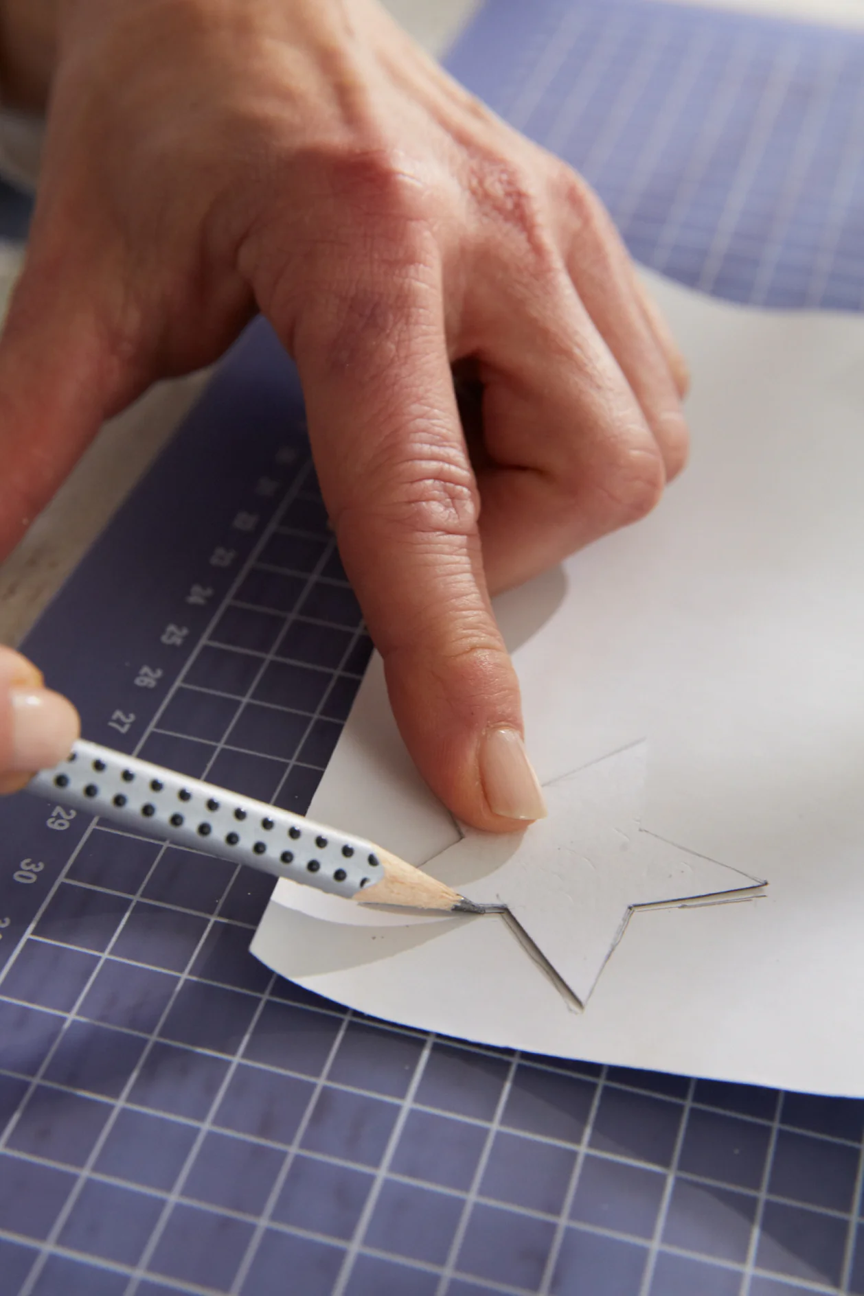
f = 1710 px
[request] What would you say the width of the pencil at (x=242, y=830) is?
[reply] 0.8 cm
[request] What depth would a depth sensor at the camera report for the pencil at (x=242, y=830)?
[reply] 21.5 cm
